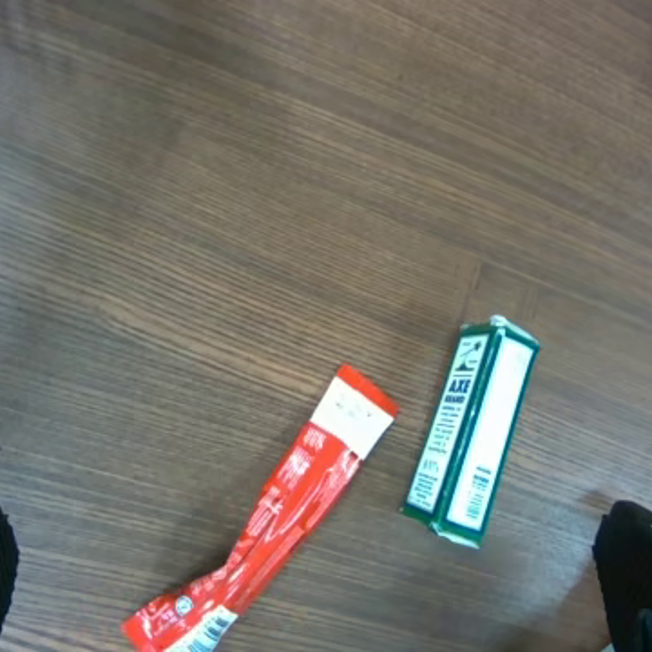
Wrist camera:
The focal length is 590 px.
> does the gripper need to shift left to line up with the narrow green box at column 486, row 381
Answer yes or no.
No
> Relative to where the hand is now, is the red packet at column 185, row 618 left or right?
Left
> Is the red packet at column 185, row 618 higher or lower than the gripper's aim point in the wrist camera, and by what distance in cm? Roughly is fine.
Down: 14 centimeters
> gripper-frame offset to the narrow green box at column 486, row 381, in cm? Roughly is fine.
Right: 8 centimeters / down: 6 centimeters / forward: 15 centimeters
